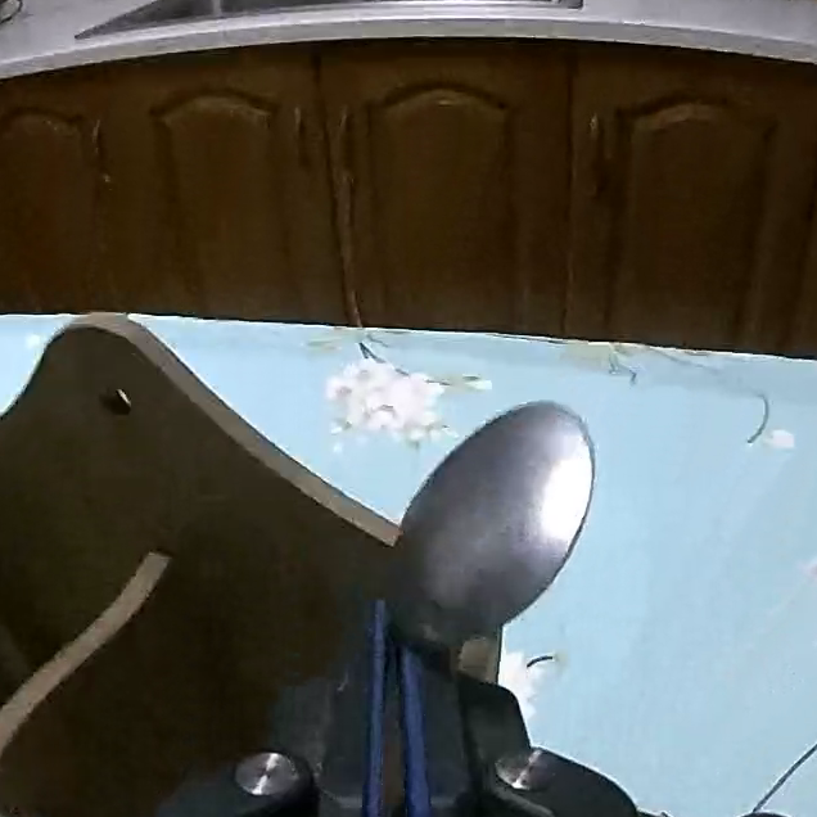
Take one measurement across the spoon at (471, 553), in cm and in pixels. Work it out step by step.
Actual size ≈ 3.7 cm
Endpoints: (407, 639), (575, 415)
Size in the image = √((575 − 407)² + (639 − 415)²) = 280 px
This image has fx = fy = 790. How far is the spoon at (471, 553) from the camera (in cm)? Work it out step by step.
Depth = focal length × actual size / size in the image = 790 × 3.7 / 280 = 10.4 cm
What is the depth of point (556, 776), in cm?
7.9
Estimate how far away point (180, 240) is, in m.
1.282
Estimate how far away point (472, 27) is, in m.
0.952
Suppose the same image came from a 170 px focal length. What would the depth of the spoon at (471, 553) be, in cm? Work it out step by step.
Depth = focal length × actual size / size in the image = 170 × 3.7 / 280 = 2.2 cm
